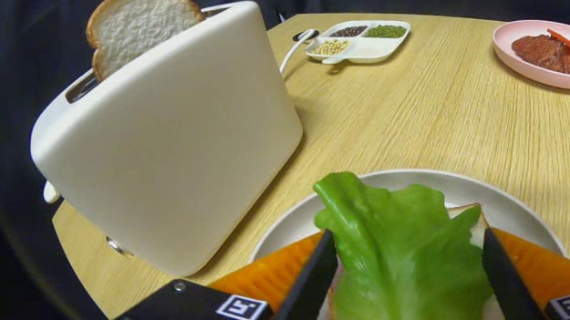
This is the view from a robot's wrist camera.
Prompt: How much extra depth does point column 229, row 110 have over the green leafy lettuce near column 404, row 285?
Response: 92 millimeters

Prompt: Depth estimate for the round white plate near column 274, row 234, please.
Response: 197 millimeters

Prompt: Guess how far point column 256, row 273 is from the lens.
Response: 119 millimeters

Prompt: Is the cream toaster near column 174, row 139 nearer than 320 millimeters to the camera or not? Return a boolean.
Response: True

Prompt: I'm wondering how far the green leafy lettuce near column 404, row 285 is from the cream toaster near column 174, row 139.
Response: 160 millimeters

Prompt: How far is point column 502, row 113 located from the round white plate near column 274, row 234?
Response: 263 millimeters

Prompt: Which is further off, point column 189, row 162 or point column 502, row 113?
Response: Point column 502, row 113

